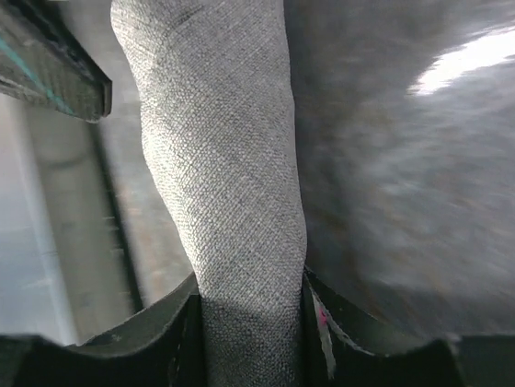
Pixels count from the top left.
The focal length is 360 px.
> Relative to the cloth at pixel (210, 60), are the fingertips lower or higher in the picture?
lower
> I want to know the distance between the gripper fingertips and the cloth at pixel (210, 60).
roughly 8.3 centimetres
